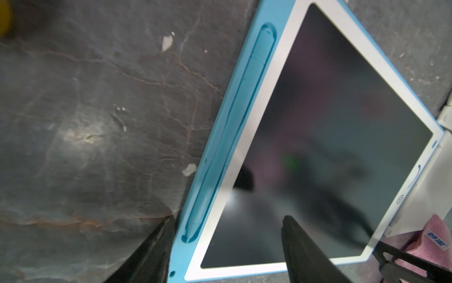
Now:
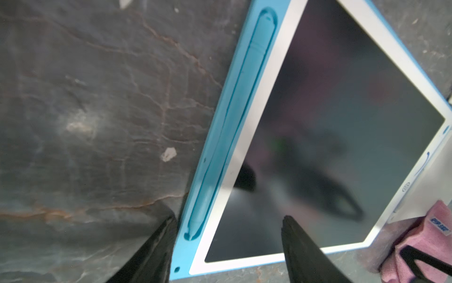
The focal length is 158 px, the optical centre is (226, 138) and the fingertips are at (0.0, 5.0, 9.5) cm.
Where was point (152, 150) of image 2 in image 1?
[176, 166]
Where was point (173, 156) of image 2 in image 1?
[193, 171]
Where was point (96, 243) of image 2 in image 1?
[119, 252]
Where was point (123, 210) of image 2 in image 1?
[146, 221]
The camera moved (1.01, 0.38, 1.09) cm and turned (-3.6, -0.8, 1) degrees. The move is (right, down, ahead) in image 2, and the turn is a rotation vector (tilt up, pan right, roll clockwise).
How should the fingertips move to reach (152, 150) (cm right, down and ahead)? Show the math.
In image 1: (176, 166)
Lens distortion: small
Corrected for the turn = (176, 166) rotated by (3.6, 0.8, -1) degrees = (179, 157)
Disparity in x = 179 - 152 = 27 px
Pixels from centre = 179 - 226 = -47 px
Depth = (focal length * move right - pixels from centre * move ahead) / disparity = (158 * 1.01 - (-47) * 1.09) / 27 = (159.58 - (-51.23)) / 27 = 210.81 / 27 = 7.8 cm
Right of the camera = (x - centre x) * depth / focal length = (152 - 226) * 7.8 / 158 = -3.7 cm
Down from the camera = (y - centre y) * depth / focal length = (150 - 138) * 7.8 / 158 = 0.6 cm
Offset = (right, down, depth) - fingertips = (-3.7, 0.6, 7.8) - (0.0, 5.0, 9.5) = (-3.7, -4.4, -1.7) cm
Would closing now pinch that exact spot? no
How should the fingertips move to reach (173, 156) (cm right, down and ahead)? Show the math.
In image 1: (193, 171)
Lens distortion: small
Corrected for the turn = (193, 171) rotated by (3.6, 0.8, -1) degrees = (196, 161)
Disparity in x = 196 - 173 = 23 px
Pixels from centre = 196 - 226 = -30 px
Depth = (focal length * move right - pixels from centre * move ahead) / disparity = (158 * 1.01 - (-30) * 1.09) / 23 = (159.58 - (-32.7)) / 23 = 192.28 / 23 = 8.4 cm
Right of the camera = (x - centre x) * depth / focal length = (173 - 226) * 8.4 / 158 = -2.8 cm
Down from the camera = (y - centre y) * depth / focal length = (156 - 138) * 8.4 / 158 = 1.0 cm
Offset = (right, down, depth) - fingertips = (-2.8, 1.0, 8.4) - (0.0, 5.0, 9.5) = (-2.8, -4.0, -1.1) cm
Would closing now pinch that exact spot? no
